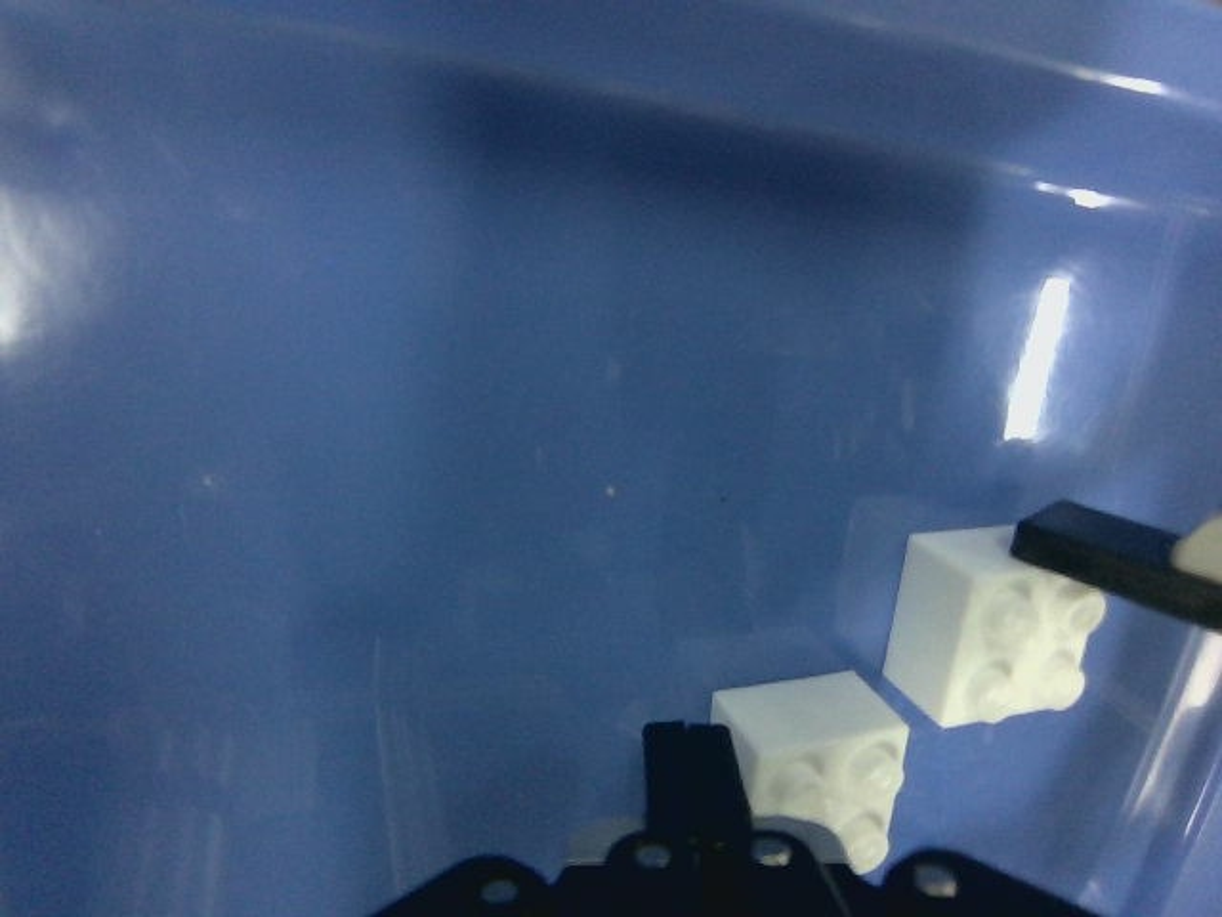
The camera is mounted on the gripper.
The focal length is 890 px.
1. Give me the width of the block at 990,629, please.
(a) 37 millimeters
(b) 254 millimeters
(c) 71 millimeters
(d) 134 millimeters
a
